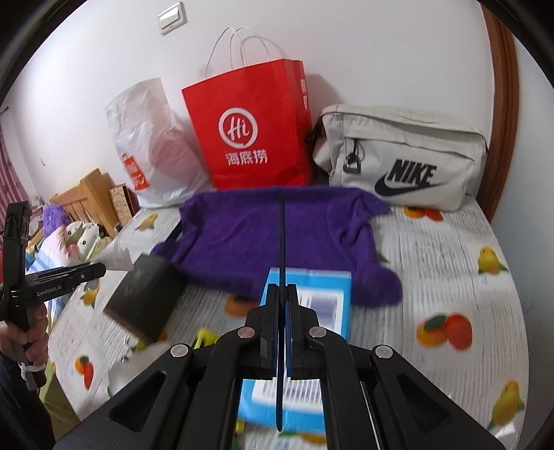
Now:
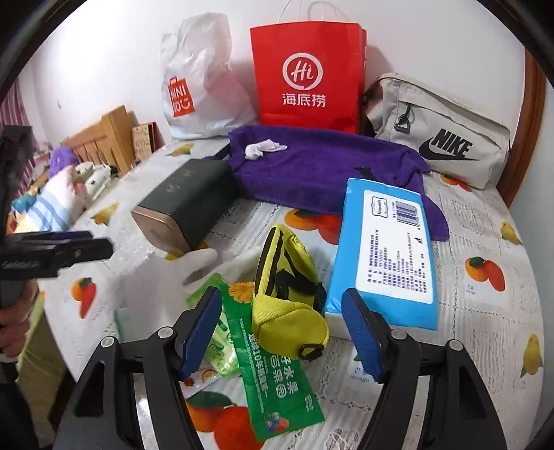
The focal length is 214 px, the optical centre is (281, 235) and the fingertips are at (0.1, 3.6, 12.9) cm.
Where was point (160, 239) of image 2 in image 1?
[130, 331]
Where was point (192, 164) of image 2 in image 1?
[142, 262]
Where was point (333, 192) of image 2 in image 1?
[260, 280]
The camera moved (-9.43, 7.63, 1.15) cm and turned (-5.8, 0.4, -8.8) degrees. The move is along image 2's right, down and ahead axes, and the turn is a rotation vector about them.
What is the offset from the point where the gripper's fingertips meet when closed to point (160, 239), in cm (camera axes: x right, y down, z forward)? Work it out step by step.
Same point in image 1: (130, 331)
Lens distortion: too large to triangulate
Depth by eye ≈ 22.3 cm
Right of the camera ≈ -14.3 cm
Down from the camera ≈ 0.5 cm
Offset = (right, down, depth) - fingertips = (-14.3, 0.5, 22.3) - (0.1, 3.6, 12.9) = (-14.4, -3.1, 9.4) cm
Between the fingers? no
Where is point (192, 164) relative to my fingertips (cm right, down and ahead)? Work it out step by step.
Same point in image 1: (142, 262)
Lens distortion: too large to triangulate
Depth by eye ≈ 26.2 cm
Right of the camera ≈ -12.1 cm
Down from the camera ≈ -9.7 cm
Offset = (right, down, depth) - fingertips = (-12.1, -9.7, 26.2) - (0.1, 3.6, 12.9) = (-12.2, -13.3, 13.3) cm
Between the fingers? no
